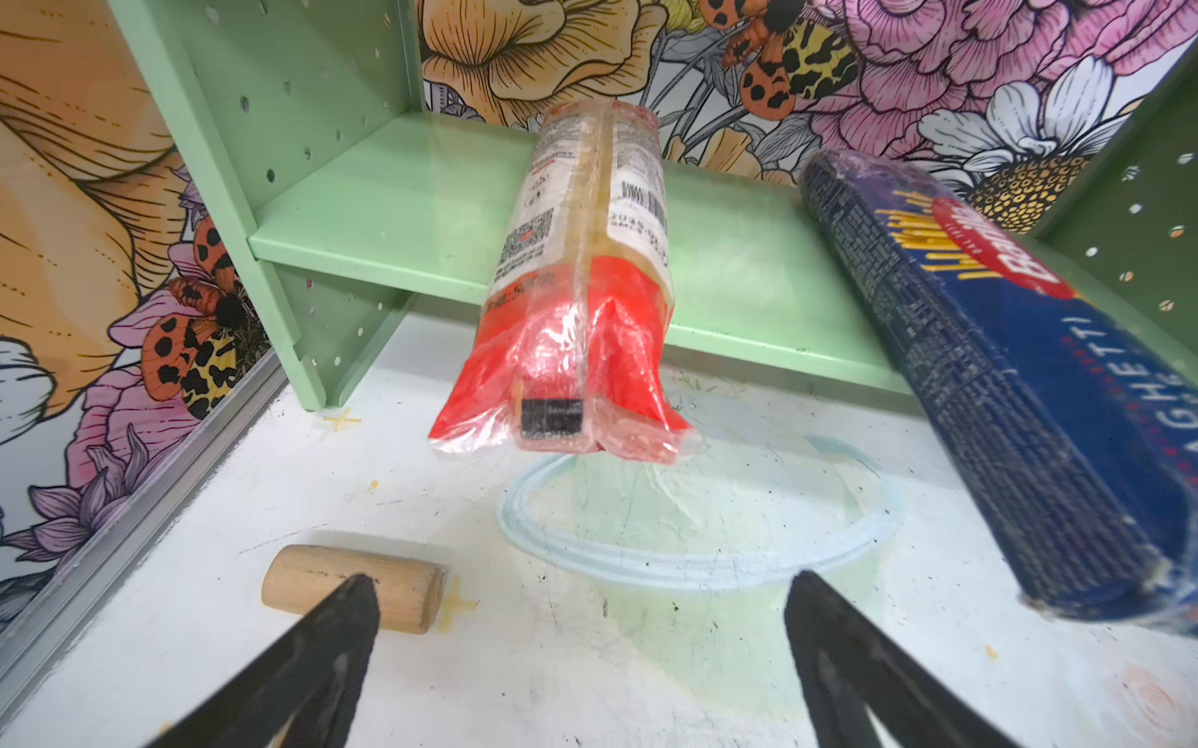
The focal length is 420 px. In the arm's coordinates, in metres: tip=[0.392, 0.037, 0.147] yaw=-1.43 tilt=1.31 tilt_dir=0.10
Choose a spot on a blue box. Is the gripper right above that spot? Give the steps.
Blue box: pixel (1011, 402)
Spot straight below the gripper: (540, 730)
Offset right in the image ≈ 0.137 m
Offset up in the image ≈ 0.053 m
Image right, in the arm's axes = (cos(yaw), sin(yaw)) = (cos(-1.43), sin(-1.43)) = (0.140, -0.990)
Image up, in the arm's axes = (-sin(yaw), cos(yaw)) = (0.990, 0.140)
Move = offset right * image right + offset up * image up = 0.137 * (0.140, -0.990) + 0.053 * (0.990, 0.140) = (0.072, -0.128) m
Target = tip + move = (0.392, 0.037) + (0.072, -0.128) = (0.464, -0.091) m
Distance to move = sqrt(0.072^2 + (-0.128)^2) = 0.147 m
Lined up (within 0.02 m)? 0.147 >= 0.02, so no
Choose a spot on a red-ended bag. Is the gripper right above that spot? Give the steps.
Red-ended bag: pixel (584, 304)
Spot straight below the gripper: (540, 730)
Offset right in the image ≈ -0.003 m
Offset up in the image ≈ 0.059 m
Image right, in the arm's axes = (cos(yaw), sin(yaw)) = (cos(-1.43), sin(-1.43)) = (0.140, -0.990)
Image up, in the arm's axes = (-sin(yaw), cos(yaw)) = (0.990, 0.140)
Move = offset right * image right + offset up * image up = -0.003 * (0.140, -0.990) + 0.059 * (0.990, 0.140) = (0.058, 0.011) m
Target = tip + move = (0.392, 0.037) + (0.058, 0.011) = (0.450, 0.048) m
Distance to move = sqrt(0.058^2 + 0.011^2) = 0.059 m
Lined up (within 0.02 m)? 0.059 >= 0.02, so no
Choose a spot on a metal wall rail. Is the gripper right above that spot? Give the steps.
Metal wall rail: pixel (146, 503)
Spot straight below the gripper: (540, 730)
Offset right in the image ≈ -0.236 m
Offset up in the image ≈ 0.099 m
Image right, in the arm's axes = (cos(yaw), sin(yaw)) = (cos(-1.43), sin(-1.43)) = (0.140, -0.990)
Image up, in the arm's axes = (-sin(yaw), cos(yaw)) = (0.990, 0.140)
Move = offset right * image right + offset up * image up = -0.236 * (0.140, -0.990) + 0.099 * (0.990, 0.140) = (0.065, 0.247) m
Target = tip + move = (0.392, 0.037) + (0.065, 0.247) = (0.457, 0.284) m
Distance to move = sqrt(0.065^2 + 0.247^2) = 0.255 m
Lined up (within 0.02 m)? 0.255 >= 0.02, so no
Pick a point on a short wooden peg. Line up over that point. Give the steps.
Short wooden peg: pixel (409, 586)
Spot straight below the gripper: (540, 730)
Offset right in the image ≈ -0.065 m
Offset up in the image ≈ 0.043 m
Image right, in the arm's axes = (cos(yaw), sin(yaw)) = (cos(-1.43), sin(-1.43)) = (0.140, -0.990)
Image up, in the arm's axes = (-sin(yaw), cos(yaw)) = (0.990, 0.140)
Move = offset right * image right + offset up * image up = -0.065 * (0.140, -0.990) + 0.043 * (0.990, 0.140) = (0.033, 0.070) m
Target = tip + move = (0.392, 0.037) + (0.033, 0.070) = (0.425, 0.107) m
Distance to move = sqrt(0.033^2 + 0.070^2) = 0.077 m
Lined up before the move (within 0.02 m)? 0.077 >= 0.02, so no
